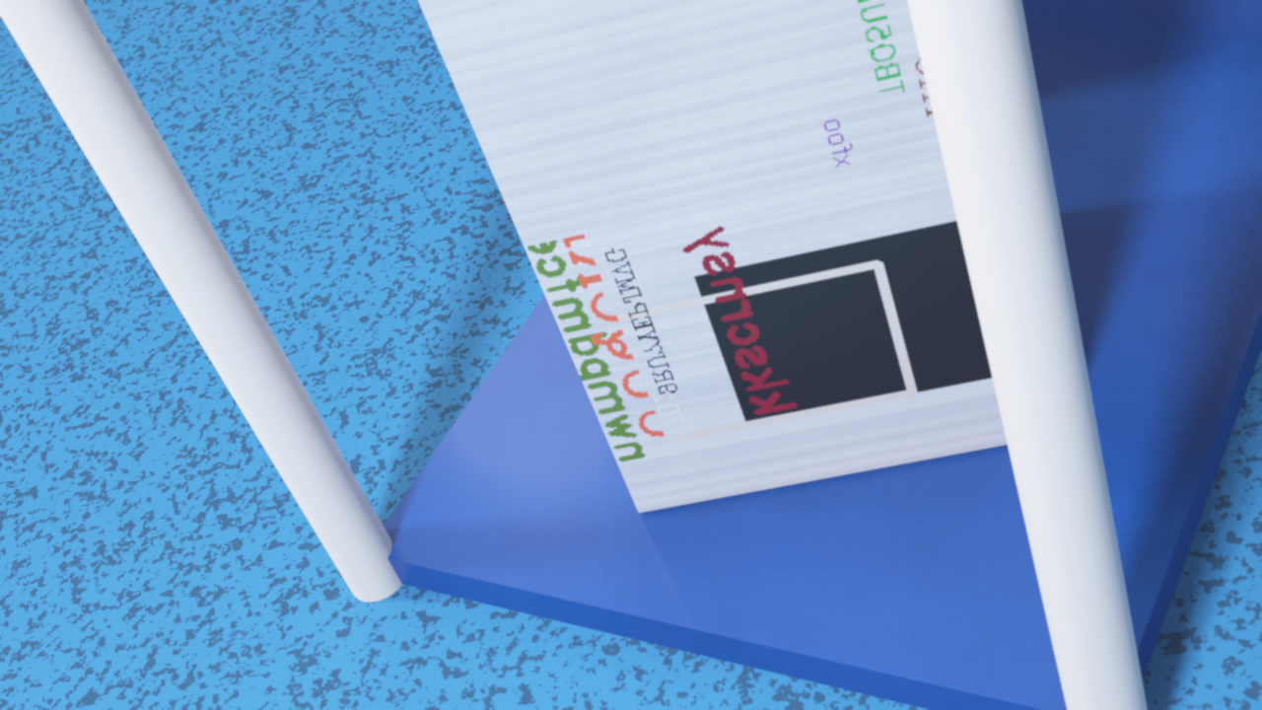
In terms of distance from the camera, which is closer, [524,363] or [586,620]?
[586,620]

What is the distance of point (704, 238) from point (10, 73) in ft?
1.18

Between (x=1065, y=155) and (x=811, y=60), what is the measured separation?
0.13 meters

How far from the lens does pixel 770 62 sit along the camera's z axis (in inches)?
11.22

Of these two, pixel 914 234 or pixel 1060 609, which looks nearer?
pixel 1060 609

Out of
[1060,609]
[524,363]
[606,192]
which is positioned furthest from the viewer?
[524,363]

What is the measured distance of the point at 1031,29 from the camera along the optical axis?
1.423ft

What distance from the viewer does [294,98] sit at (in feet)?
1.73

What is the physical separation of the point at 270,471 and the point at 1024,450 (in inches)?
8.37

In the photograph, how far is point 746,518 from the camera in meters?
0.35

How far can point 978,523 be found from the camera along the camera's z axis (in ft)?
1.08

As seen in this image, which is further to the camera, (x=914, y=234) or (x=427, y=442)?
(x=427, y=442)

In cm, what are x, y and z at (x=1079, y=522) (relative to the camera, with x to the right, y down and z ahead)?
(6.1, 2.3, 25.2)

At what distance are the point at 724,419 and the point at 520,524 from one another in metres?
0.05

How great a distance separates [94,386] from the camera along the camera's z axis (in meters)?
0.45

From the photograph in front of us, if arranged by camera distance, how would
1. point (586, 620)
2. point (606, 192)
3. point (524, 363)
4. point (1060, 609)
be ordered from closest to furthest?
point (1060, 609)
point (606, 192)
point (586, 620)
point (524, 363)

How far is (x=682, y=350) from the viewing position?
0.33m

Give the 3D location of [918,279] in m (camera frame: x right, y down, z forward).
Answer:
(0.049, -0.013, 0.314)

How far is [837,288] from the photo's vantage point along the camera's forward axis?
0.32m

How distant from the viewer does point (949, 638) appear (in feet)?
1.03

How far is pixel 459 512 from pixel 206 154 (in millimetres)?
192

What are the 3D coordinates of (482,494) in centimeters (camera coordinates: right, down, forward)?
(-3.0, 2.8, 37.3)

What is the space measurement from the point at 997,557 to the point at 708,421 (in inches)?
2.25
